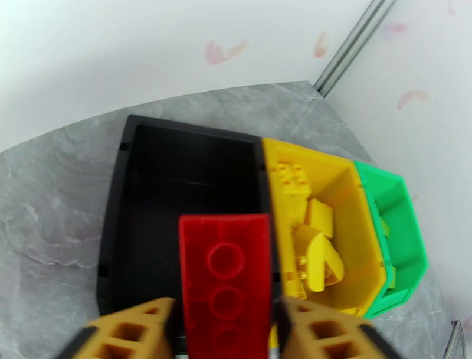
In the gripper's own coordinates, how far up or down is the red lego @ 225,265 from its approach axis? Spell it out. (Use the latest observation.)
two centimetres up
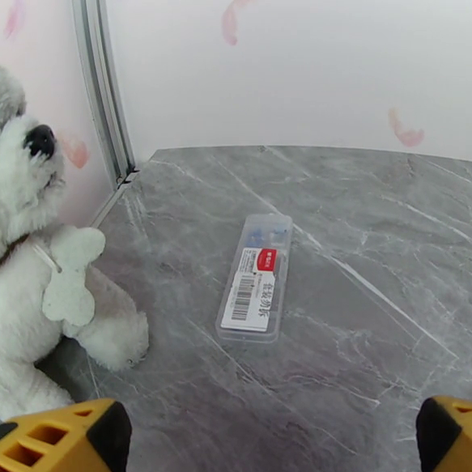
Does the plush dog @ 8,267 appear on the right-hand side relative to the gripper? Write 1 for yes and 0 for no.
0
